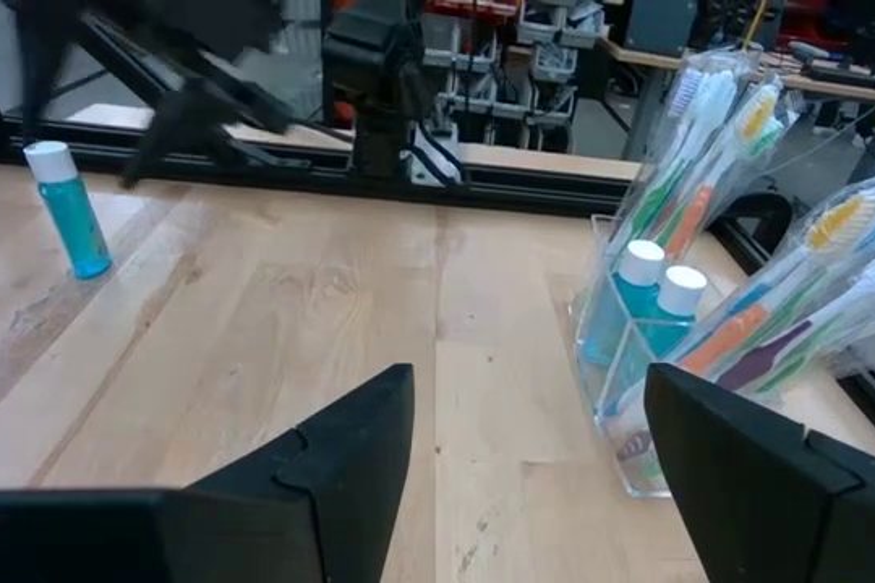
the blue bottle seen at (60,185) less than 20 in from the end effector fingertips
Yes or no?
Yes
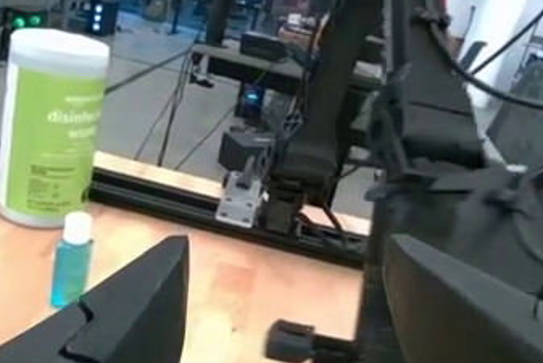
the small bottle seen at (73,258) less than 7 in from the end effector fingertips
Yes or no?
No
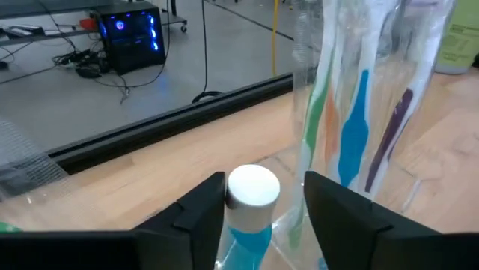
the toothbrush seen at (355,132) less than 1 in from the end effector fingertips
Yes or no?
No
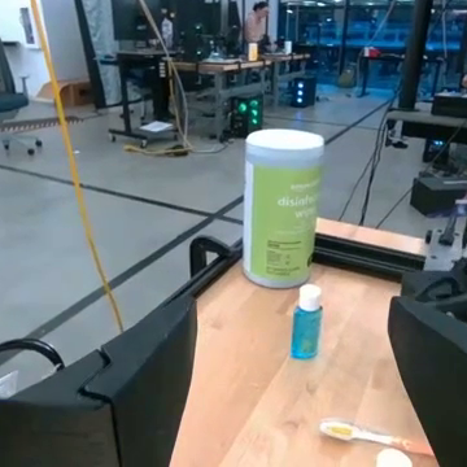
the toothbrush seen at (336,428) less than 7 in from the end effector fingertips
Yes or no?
No
